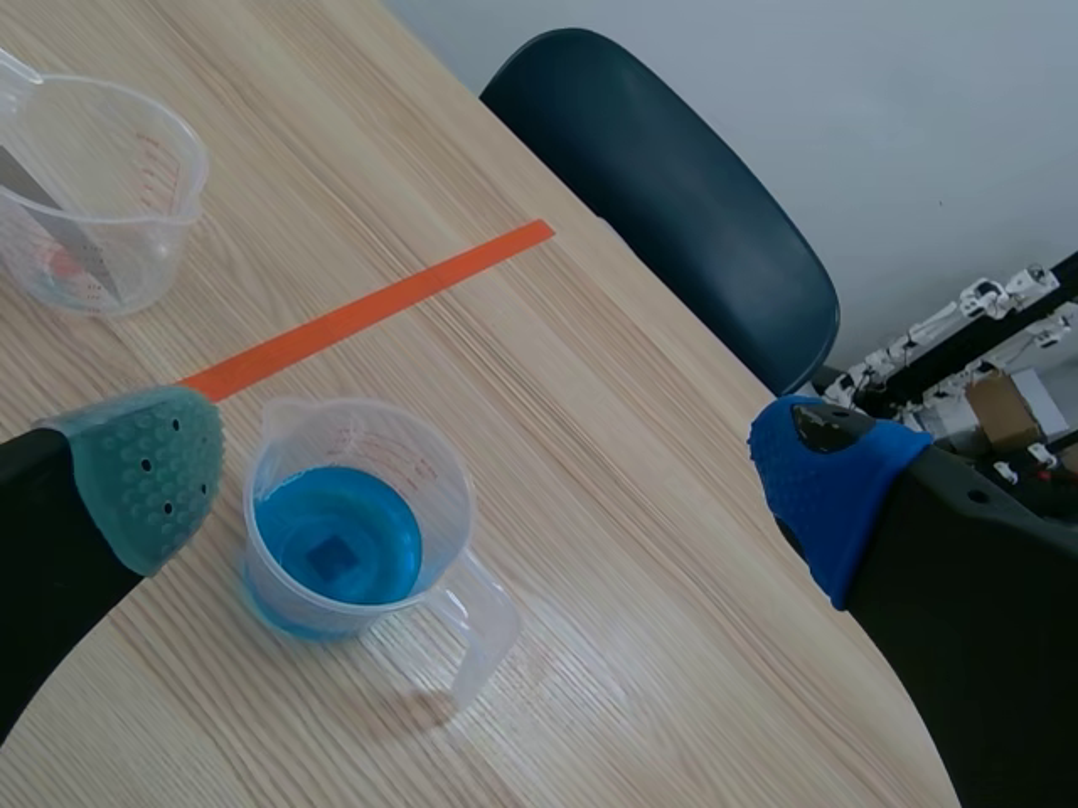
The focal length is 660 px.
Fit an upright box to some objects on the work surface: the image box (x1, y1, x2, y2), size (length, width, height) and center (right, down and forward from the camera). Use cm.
1. clear plastic measuring cup: [244, 399, 519, 707]; [15.1, 8.8, 8.4]; [-6.6, 7.0, 30.7] cm

